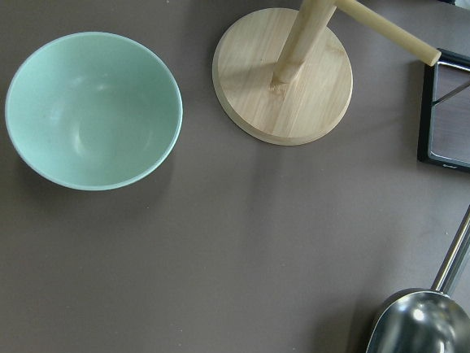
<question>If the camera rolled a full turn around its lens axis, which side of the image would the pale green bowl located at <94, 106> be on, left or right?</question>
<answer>Left.</answer>
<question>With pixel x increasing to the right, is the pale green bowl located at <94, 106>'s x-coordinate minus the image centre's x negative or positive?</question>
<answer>Negative.</answer>
